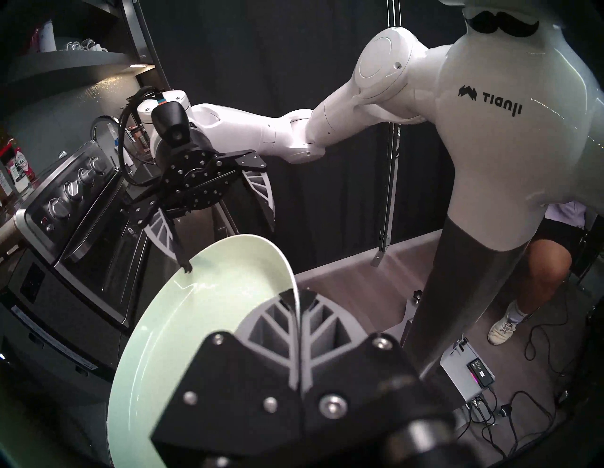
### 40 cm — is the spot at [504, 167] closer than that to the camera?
Yes

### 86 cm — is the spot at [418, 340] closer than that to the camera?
Yes

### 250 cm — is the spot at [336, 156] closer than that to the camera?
Yes

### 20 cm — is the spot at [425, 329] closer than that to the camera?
No

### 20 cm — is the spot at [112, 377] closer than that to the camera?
No

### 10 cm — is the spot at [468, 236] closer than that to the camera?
No

